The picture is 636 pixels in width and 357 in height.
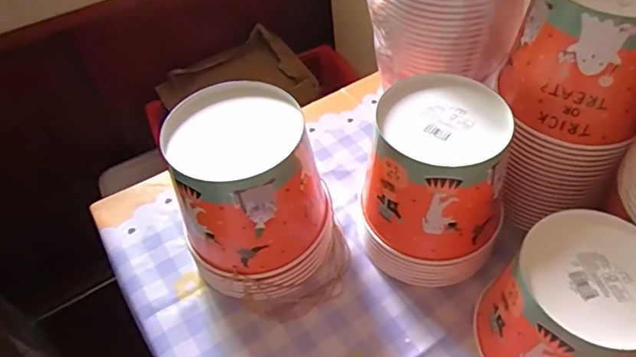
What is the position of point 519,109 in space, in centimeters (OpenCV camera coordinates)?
(20.9, -7.2, 49.1)

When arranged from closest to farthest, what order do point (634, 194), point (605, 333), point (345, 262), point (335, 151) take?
point (605, 333)
point (634, 194)
point (345, 262)
point (335, 151)

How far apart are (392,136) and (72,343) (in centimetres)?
115.7

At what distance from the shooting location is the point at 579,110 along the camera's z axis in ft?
1.46

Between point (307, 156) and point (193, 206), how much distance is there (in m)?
0.11

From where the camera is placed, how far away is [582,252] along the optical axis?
0.42 metres

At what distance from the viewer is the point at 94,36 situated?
3.166ft

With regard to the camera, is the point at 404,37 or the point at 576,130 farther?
the point at 404,37

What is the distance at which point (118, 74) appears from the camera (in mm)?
1059

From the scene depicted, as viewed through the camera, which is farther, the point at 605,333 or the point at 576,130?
the point at 576,130

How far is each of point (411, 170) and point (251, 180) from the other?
0.469 feet

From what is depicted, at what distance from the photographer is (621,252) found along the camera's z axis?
413 millimetres

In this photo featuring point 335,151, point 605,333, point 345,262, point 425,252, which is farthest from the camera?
point 335,151

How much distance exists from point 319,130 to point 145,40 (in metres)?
0.53

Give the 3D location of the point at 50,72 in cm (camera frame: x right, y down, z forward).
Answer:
(-50.5, -20.3, 97.4)

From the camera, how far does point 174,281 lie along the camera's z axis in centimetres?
57.8

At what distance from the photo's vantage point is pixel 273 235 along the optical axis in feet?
1.58

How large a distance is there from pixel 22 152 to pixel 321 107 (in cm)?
70.4

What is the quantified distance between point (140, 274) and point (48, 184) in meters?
0.72

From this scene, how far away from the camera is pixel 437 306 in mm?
533

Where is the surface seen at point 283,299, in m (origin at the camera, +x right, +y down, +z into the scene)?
(-0.037, 0.134, 0.552)

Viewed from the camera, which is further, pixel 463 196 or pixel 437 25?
pixel 437 25

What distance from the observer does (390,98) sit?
500 mm
